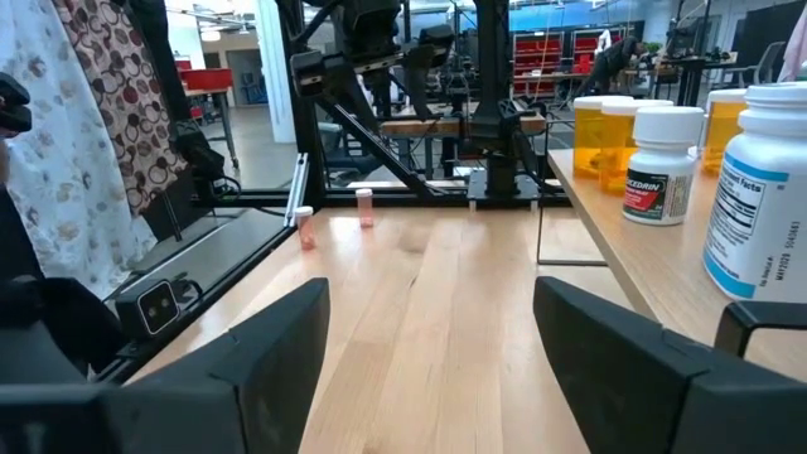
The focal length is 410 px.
Is the white bottle @ (668, 125) higher or lower than the gripper's aim point in the wrist camera, and by what distance, in inches? Say it as you would aloud.
Up one inch
How far forward is the white bottle @ (668, 125), measured from the fingertips along where the gripper points, in inches? Say it as you would aloud.
Five inches
For the white bottle @ (668, 125), what's the left/right correction for the gripper, in inches? Say it as you would aloud.
Right five inches
